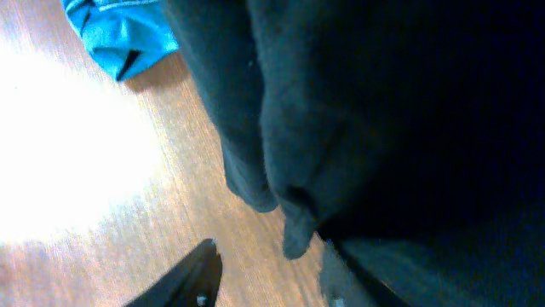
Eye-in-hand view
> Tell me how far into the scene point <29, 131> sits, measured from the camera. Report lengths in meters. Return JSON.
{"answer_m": 0.325}
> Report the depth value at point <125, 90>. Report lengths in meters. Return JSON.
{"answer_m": 0.338}
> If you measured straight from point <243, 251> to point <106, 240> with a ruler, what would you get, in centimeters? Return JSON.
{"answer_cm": 14.2}
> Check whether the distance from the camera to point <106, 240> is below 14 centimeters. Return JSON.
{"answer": false}
